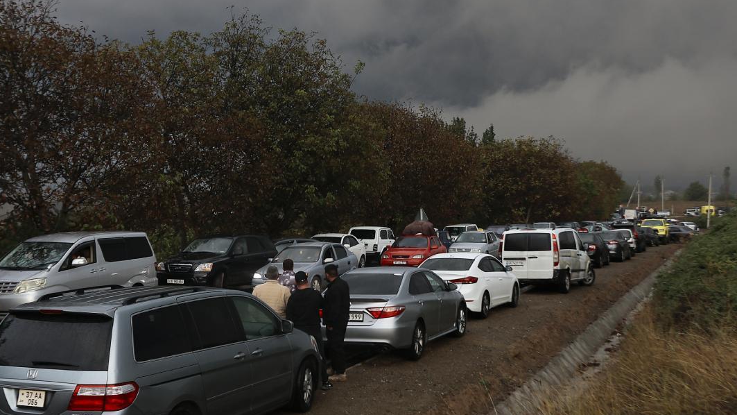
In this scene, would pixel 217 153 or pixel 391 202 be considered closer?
pixel 217 153

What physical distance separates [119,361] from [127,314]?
1.44ft

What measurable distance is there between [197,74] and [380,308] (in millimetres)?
19240

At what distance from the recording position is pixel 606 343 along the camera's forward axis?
48.4ft

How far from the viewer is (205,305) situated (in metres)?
6.59

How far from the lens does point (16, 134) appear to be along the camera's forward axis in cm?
1818

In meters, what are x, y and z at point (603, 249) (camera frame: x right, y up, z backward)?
(10.94, -1.95, -30.30)

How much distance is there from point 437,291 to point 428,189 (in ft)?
106

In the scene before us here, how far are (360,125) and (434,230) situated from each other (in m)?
6.18

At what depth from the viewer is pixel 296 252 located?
1926 cm

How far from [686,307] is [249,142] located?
19.4 metres

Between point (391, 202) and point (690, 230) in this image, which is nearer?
point (391, 202)

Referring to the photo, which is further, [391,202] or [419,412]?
[391,202]

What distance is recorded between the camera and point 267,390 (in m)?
7.08

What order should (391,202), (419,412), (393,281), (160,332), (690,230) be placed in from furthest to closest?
(690,230)
(391,202)
(393,281)
(419,412)
(160,332)

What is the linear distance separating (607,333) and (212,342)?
1186 centimetres

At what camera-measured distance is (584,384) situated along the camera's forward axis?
865 cm

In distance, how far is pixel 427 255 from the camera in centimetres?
2552

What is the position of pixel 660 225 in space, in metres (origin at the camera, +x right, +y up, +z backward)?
(24.40, -1.47, -54.30)

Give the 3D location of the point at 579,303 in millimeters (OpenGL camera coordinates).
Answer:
(5833, -2655, -18011)

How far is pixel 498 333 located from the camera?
13427mm

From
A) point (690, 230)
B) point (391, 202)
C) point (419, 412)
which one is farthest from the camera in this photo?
point (690, 230)

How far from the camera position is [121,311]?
5655mm
